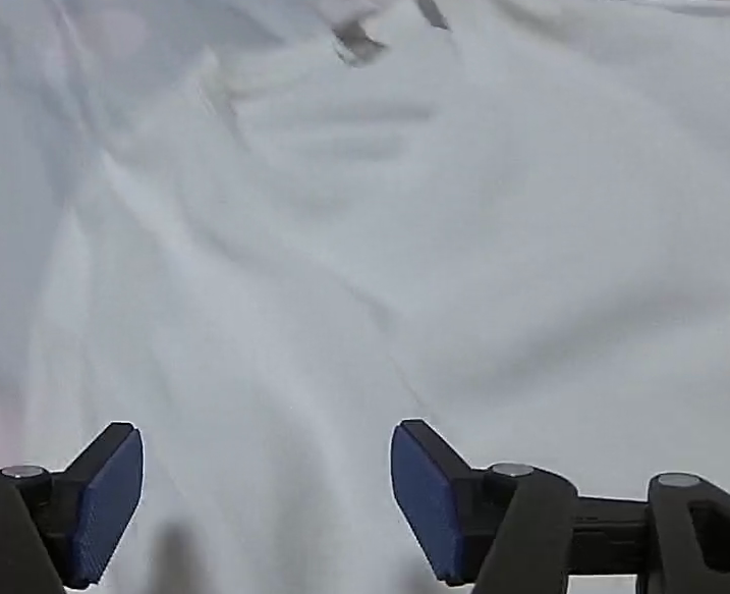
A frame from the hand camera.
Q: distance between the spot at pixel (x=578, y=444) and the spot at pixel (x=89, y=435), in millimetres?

174

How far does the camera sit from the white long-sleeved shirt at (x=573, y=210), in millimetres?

327

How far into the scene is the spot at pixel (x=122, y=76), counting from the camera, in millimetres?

392

